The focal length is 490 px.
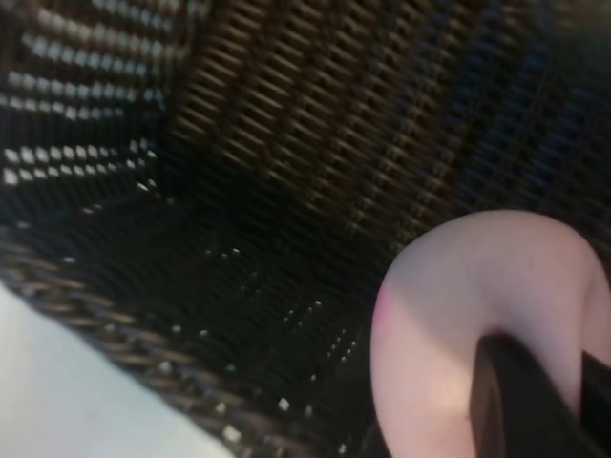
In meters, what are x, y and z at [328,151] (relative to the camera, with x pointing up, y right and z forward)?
(0.032, 0.010, 0.231)

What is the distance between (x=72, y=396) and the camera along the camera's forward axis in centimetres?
26.7

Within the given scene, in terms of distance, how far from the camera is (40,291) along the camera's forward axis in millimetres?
158

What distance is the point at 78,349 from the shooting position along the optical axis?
0.875 ft

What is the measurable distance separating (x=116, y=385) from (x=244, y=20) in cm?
19.8

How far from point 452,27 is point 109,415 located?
0.255 metres

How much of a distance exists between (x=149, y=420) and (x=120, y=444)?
0.022m

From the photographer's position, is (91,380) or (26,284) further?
(91,380)

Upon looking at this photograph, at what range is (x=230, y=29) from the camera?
9.55 inches

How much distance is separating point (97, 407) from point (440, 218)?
203 mm

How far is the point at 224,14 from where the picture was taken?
0.242m

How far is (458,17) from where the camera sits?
21.3 cm

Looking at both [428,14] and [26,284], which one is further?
[428,14]

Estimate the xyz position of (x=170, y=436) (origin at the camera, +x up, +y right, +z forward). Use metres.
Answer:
(-0.110, -0.070, 0.249)

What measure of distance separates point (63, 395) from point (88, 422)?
2.1 cm

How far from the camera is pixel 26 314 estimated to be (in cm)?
27.8

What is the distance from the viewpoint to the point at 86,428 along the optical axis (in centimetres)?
26.4

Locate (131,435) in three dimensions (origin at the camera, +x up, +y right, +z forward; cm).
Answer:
(-11.2, -9.2, 25.6)

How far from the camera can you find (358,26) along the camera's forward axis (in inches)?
8.87

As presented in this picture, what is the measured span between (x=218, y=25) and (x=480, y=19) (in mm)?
123
